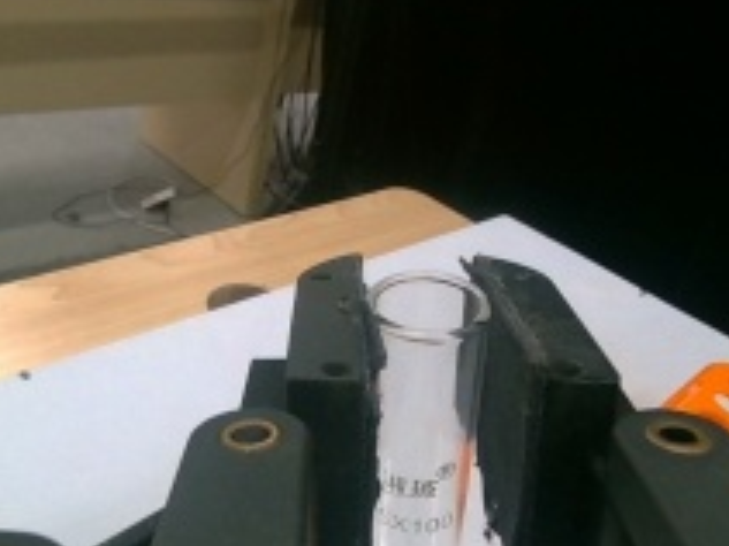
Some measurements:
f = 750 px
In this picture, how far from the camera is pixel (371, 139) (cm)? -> Approx. 145 cm.
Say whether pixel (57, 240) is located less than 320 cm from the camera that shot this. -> Yes.
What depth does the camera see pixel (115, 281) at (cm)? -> Approx. 45 cm.
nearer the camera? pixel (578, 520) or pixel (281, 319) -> Pixel (578, 520).
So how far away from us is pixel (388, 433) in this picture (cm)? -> Approx. 9 cm.
